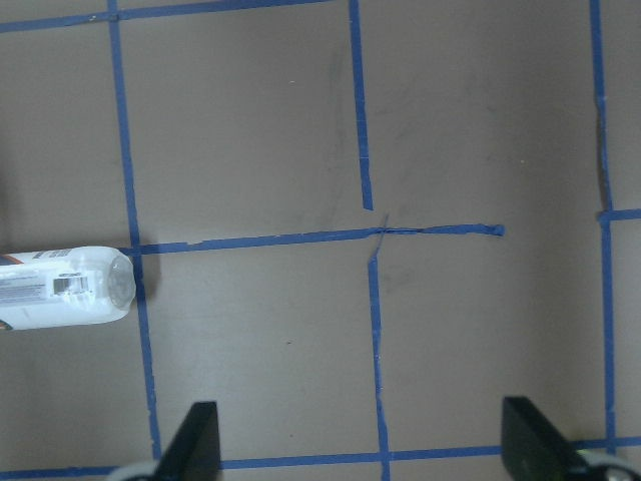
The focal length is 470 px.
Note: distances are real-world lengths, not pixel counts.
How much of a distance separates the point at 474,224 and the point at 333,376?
0.695 ft

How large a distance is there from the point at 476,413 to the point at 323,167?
0.30 meters

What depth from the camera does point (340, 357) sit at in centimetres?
48.2

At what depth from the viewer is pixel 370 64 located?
462 millimetres

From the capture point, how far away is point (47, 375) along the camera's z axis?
0.49 metres

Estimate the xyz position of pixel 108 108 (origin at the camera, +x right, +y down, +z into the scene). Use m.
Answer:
(-0.217, -0.136, 0.473)

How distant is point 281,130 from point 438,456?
1.226 ft

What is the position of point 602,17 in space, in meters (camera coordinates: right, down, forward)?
(0.274, -0.220, 0.452)

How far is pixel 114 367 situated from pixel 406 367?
0.31 meters

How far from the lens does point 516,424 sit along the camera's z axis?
13.4 centimetres

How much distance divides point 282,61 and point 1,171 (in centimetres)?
31.4

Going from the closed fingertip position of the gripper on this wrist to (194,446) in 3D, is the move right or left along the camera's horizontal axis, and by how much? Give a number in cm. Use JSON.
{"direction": "left", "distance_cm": 4.5}

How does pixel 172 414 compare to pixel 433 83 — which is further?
pixel 172 414

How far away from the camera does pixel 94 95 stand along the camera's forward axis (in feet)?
1.55

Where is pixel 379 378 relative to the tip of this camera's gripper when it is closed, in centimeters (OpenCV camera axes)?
(4.7, 8.3, 32.2)

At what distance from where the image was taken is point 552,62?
0.46m

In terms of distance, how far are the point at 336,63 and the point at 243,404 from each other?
1.188 ft

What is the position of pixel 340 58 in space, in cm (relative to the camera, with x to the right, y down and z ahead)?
(1.8, -18.3, 46.2)

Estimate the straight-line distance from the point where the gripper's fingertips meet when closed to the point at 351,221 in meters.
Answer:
0.32

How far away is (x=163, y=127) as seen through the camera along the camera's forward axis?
1.551 feet

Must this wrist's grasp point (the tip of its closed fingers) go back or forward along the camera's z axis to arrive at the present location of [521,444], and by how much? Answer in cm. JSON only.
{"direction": "back", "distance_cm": 3.0}

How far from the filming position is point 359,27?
18.11 inches

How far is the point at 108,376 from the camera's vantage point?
492mm

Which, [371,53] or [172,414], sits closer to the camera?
[371,53]
